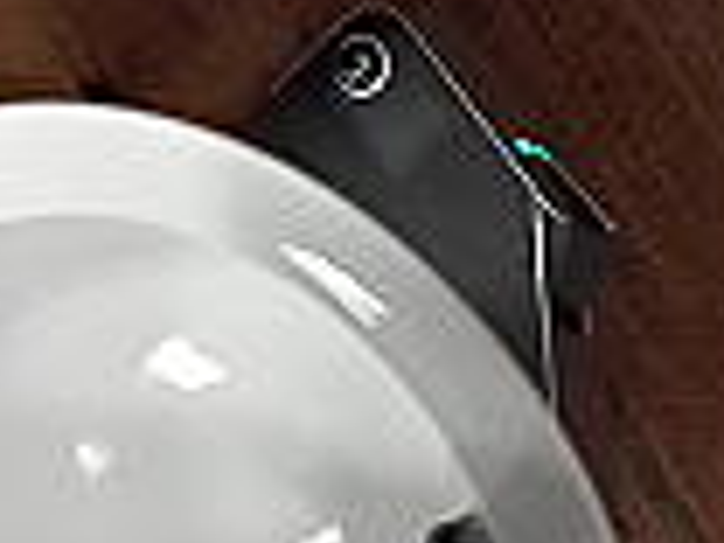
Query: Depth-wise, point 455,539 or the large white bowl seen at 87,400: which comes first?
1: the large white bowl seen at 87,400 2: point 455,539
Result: 2
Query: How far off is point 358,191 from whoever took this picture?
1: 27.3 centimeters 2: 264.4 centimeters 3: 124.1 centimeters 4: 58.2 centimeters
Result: 4
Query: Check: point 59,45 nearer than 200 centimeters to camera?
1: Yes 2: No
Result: 1
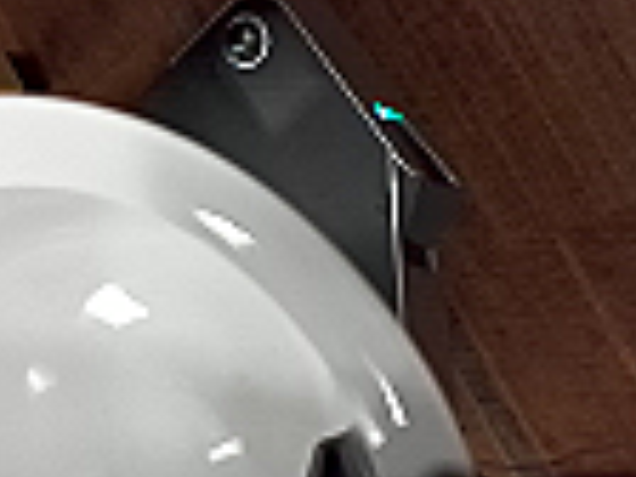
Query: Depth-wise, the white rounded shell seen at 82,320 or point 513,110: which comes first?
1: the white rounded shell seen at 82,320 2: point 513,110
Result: 1
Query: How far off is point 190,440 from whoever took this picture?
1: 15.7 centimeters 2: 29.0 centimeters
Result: 1
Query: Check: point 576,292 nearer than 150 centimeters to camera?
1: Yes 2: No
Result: 1
